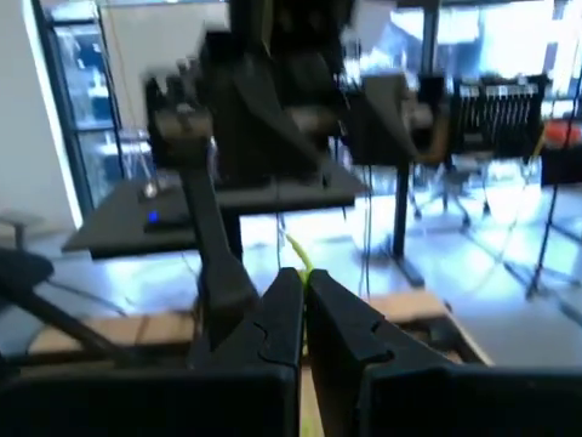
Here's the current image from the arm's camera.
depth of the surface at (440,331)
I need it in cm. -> about 66.3 centimetres
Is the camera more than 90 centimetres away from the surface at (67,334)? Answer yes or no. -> no
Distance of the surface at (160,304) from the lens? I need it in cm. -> about 227.6 centimetres
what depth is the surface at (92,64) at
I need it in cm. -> about 313.1 centimetres
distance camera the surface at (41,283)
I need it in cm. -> about 159.8 centimetres
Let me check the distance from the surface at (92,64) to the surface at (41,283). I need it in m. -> about 2.247 metres
